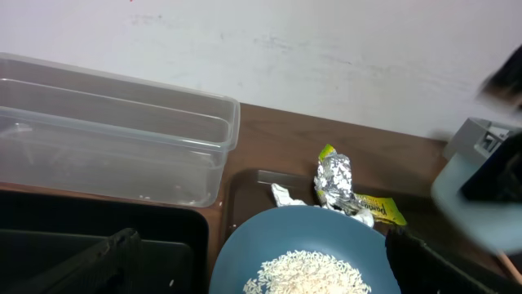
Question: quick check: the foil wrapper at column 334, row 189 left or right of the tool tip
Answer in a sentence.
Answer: With the gripper as reference, the foil wrapper at column 334, row 189 sits to the right.

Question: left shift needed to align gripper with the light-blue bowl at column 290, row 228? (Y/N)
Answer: N.

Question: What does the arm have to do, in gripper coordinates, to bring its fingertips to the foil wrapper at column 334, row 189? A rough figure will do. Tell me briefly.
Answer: Shift 4 in right, 5 in down and 9 in forward.

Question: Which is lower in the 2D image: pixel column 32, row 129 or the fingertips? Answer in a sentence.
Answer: The fingertips are lower in the 2D image.

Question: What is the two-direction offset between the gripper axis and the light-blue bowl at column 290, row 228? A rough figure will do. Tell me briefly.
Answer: Move 1 in right and 5 in down.

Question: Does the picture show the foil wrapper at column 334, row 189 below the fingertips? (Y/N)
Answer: N.

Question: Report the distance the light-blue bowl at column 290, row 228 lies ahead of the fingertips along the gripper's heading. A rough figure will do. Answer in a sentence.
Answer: Only counting the approach direction, the light-blue bowl at column 290, row 228 is forward of the fingertip plane by 6 in.

